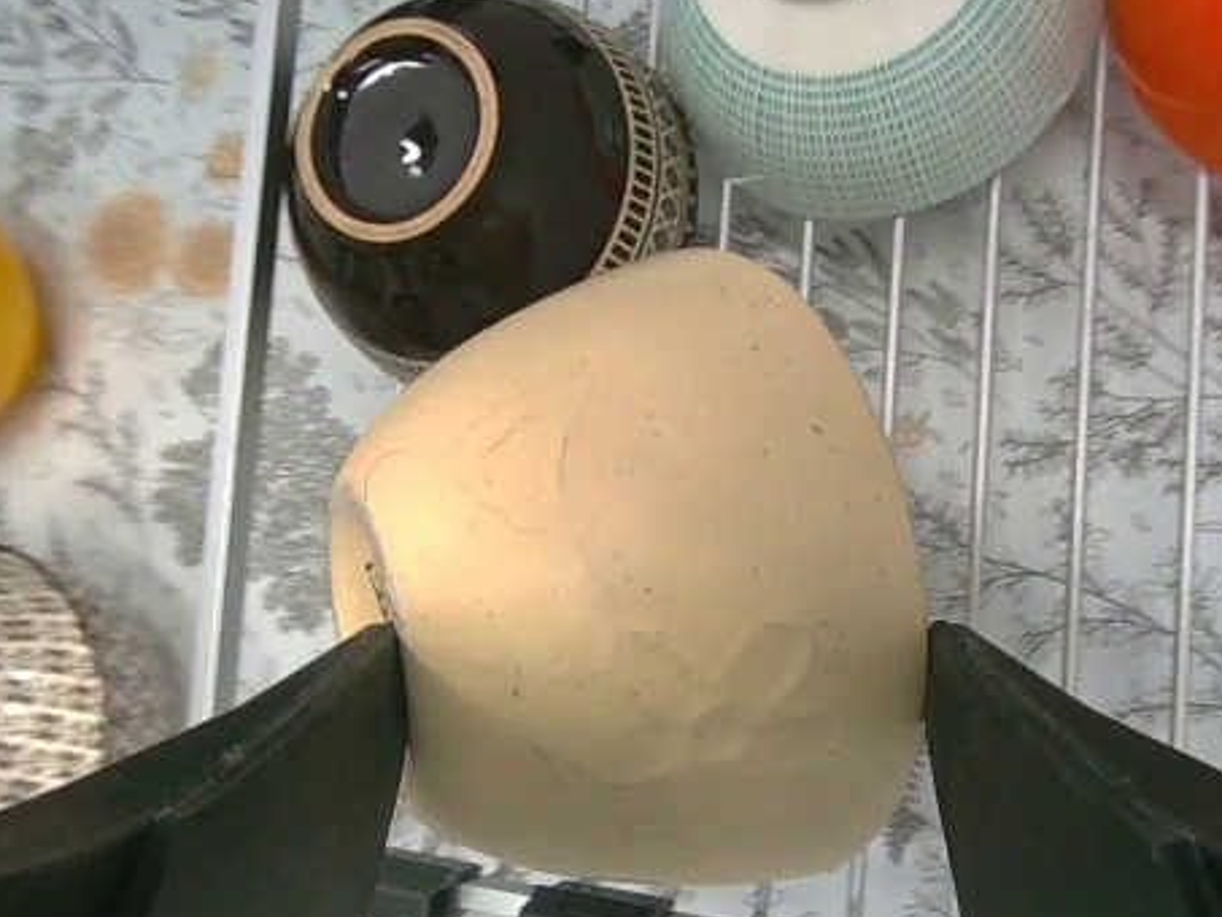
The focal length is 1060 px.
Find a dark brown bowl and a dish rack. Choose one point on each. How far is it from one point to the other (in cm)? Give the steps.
Dark brown bowl: at (489, 157), depth: about 23.6 cm
Dish rack: at (1172, 716), depth: about 28.0 cm
Difference in the image plane: about 21.8 cm
Depth difference = 28.0 - 23.6 = 4.4 cm
Distance = sqrt(difference in the image plane^2 + depth difference^2) = sqrt(21.8^2 + 4.4^2) = 22.2 cm
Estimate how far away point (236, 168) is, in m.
0.388
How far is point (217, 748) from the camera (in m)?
0.097
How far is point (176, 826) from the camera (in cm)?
7.9
